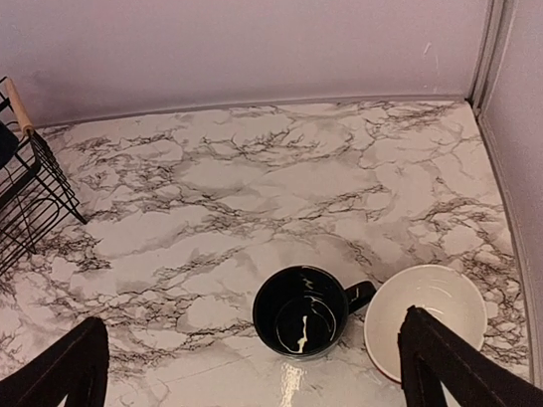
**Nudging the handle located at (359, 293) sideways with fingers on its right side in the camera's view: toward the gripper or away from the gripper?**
toward the gripper

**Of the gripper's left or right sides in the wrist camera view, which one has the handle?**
right

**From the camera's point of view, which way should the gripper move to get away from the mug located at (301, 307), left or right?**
left

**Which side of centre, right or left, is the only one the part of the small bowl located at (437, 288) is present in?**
right

